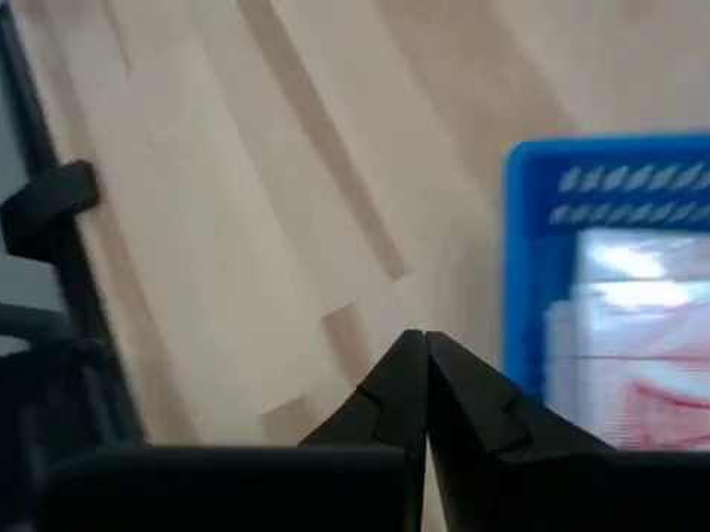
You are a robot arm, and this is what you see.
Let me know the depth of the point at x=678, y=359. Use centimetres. 11.9 cm.
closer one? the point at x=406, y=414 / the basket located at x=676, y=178 The point at x=406, y=414.
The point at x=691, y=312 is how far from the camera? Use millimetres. 120 mm.
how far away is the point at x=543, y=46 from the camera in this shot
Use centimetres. 20.6 cm.
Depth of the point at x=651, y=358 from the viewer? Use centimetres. 12.1 cm.
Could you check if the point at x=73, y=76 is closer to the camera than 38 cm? Yes.
